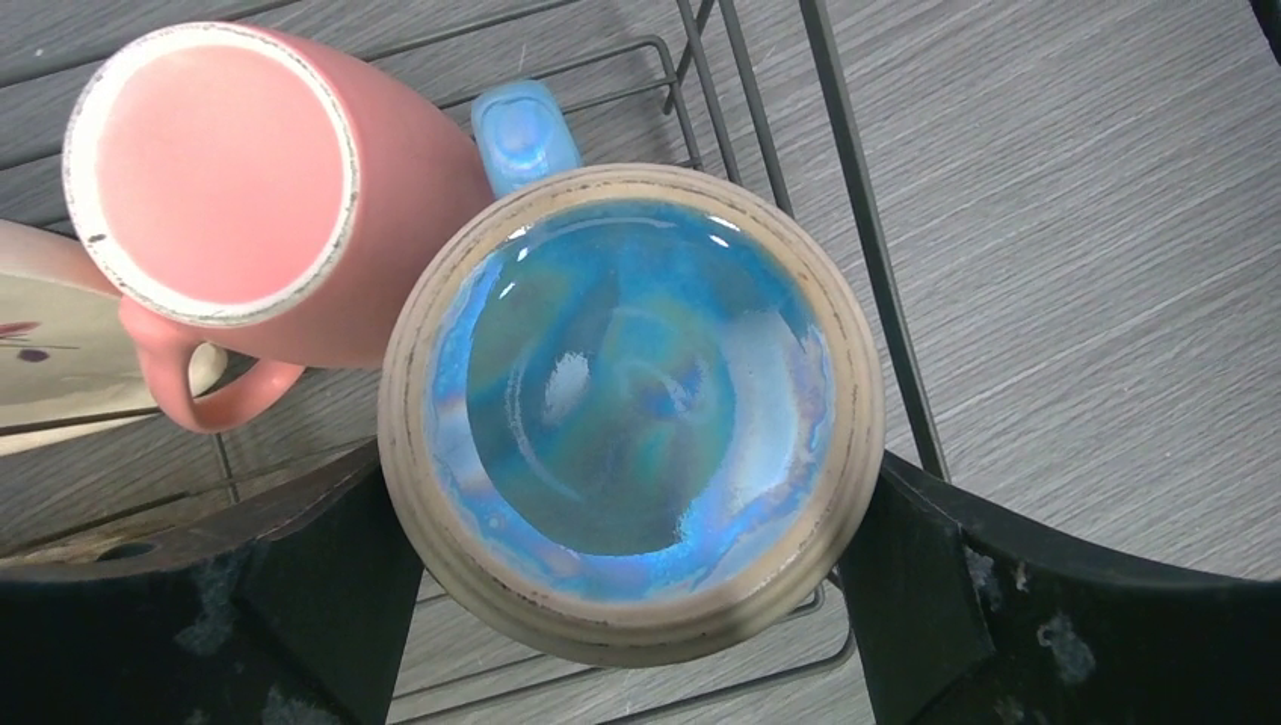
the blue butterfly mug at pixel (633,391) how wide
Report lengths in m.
0.080 m
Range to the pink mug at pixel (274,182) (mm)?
124 mm
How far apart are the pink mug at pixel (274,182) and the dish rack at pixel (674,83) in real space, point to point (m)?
0.147 m
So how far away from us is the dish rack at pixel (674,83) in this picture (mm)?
228 mm
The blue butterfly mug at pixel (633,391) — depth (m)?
0.110 m
